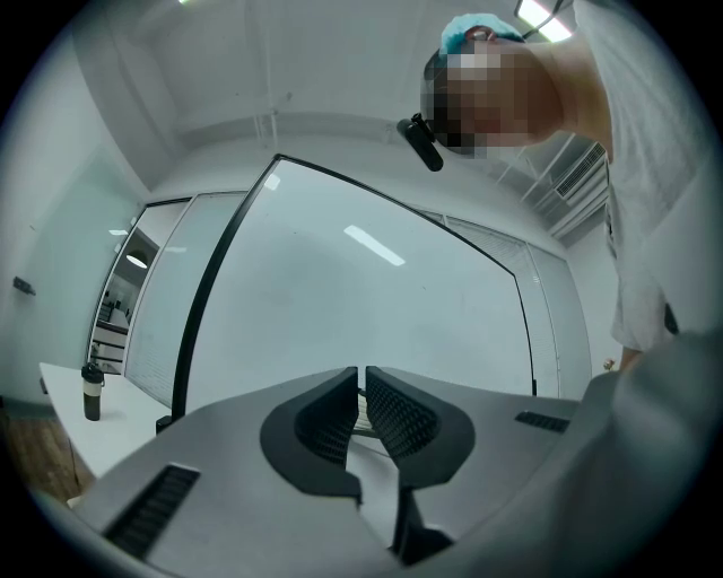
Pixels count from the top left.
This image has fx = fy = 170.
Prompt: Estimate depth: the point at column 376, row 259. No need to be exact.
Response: Approximately 35 cm.

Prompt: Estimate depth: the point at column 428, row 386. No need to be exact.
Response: Approximately 8 cm.

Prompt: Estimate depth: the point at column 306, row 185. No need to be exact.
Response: Approximately 34 cm.

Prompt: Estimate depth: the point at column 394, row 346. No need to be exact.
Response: Approximately 30 cm.

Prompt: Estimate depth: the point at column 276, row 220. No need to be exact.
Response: Approximately 28 cm.

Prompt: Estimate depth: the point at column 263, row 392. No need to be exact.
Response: Approximately 7 cm.

